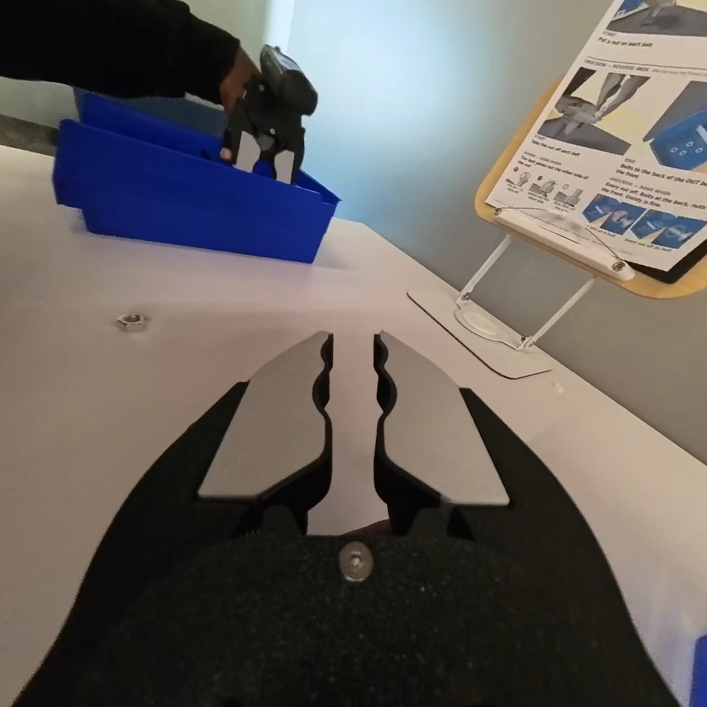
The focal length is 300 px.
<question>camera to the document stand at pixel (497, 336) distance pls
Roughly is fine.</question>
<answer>The camera is separated from the document stand at pixel (497, 336) by 19 inches.</answer>
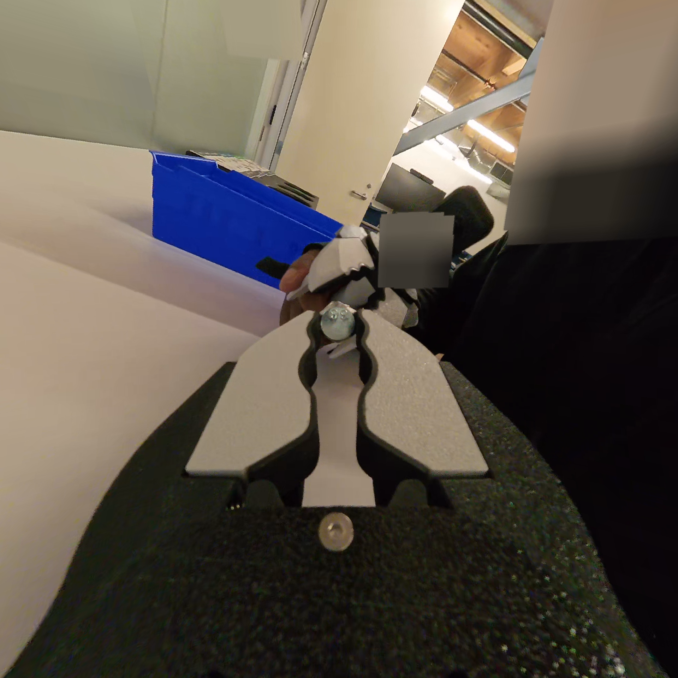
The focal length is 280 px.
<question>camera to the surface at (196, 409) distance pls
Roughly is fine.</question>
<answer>The camera is separated from the surface at (196, 409) by 3 inches.</answer>
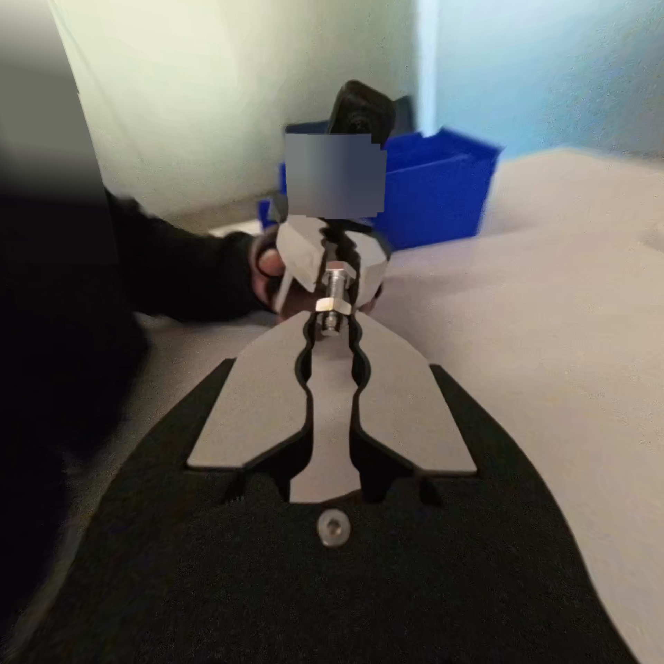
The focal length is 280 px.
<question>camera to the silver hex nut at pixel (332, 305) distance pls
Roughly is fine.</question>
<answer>The camera is separated from the silver hex nut at pixel (332, 305) by 5 inches.</answer>
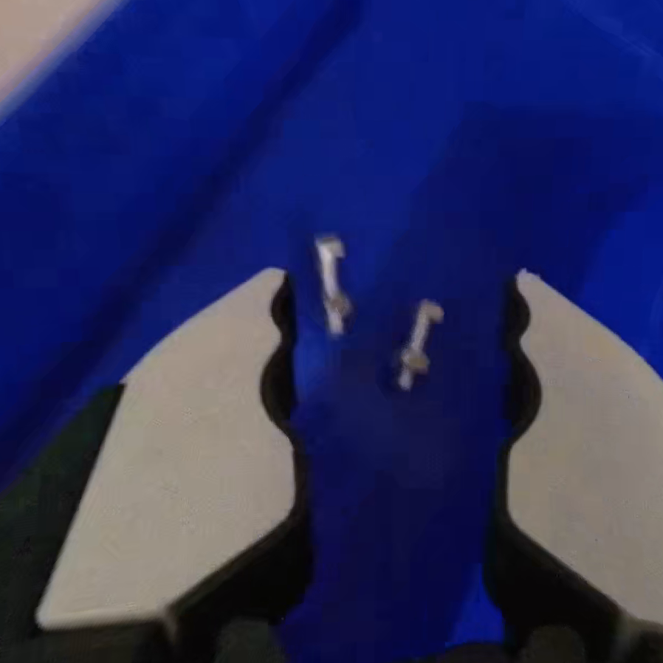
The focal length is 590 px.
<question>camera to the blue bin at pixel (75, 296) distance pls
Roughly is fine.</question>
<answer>The camera is separated from the blue bin at pixel (75, 296) by 8 inches.</answer>
